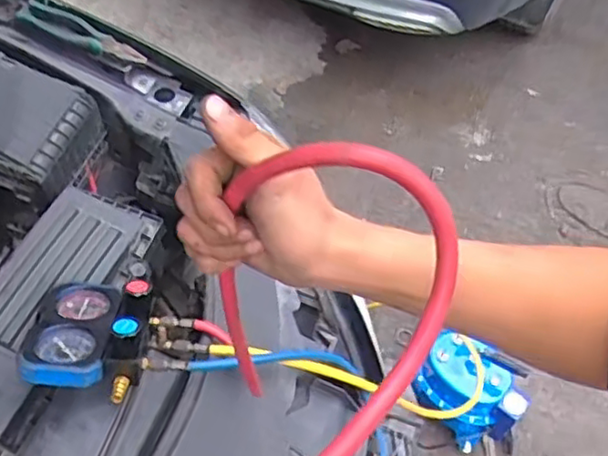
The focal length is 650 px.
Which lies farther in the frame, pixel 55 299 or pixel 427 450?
pixel 427 450

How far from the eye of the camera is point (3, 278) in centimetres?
76.5

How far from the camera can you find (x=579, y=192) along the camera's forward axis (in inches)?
84.18

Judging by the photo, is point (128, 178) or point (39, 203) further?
point (128, 178)

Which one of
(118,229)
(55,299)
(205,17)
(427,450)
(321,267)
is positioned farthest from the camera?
(205,17)

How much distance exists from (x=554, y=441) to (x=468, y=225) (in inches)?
29.62

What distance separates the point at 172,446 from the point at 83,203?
13.60 inches

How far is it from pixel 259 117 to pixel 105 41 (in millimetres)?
259

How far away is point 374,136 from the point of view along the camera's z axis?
2.593 meters

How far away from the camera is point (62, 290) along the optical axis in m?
0.751

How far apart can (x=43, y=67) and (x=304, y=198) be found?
761 millimetres

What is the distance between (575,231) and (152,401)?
5.084 ft

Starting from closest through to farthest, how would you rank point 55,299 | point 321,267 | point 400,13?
point 321,267 < point 55,299 < point 400,13

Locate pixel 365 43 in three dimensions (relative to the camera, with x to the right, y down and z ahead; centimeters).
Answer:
(25.6, -77.5, 272.0)

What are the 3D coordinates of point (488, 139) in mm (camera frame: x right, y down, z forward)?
(664, -321, 2351)

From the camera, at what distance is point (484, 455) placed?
4.977ft

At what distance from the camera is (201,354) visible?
0.726 metres

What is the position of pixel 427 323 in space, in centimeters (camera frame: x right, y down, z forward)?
(6.0, 4.7, 31.9)

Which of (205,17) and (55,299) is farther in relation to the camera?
(205,17)

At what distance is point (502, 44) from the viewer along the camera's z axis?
257.5 cm

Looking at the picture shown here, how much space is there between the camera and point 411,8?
2.070 metres

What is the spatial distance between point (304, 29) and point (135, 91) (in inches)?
72.31

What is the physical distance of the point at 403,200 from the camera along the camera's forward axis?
197.4cm
